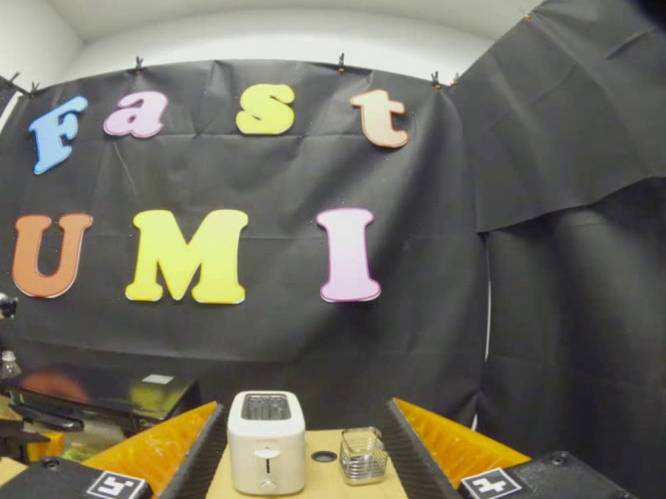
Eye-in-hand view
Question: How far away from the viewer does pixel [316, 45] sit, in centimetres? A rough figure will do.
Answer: Pixel [316, 45] sits about 117 centimetres away.

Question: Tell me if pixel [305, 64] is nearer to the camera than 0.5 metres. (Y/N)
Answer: N

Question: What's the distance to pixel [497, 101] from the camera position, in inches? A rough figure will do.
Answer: About 35 inches.

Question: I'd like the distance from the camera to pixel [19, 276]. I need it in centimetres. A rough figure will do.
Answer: Approximately 67 centimetres.

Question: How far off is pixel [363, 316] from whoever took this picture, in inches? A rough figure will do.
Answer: The depth is 35 inches.

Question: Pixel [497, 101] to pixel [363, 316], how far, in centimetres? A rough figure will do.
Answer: It's about 93 centimetres.

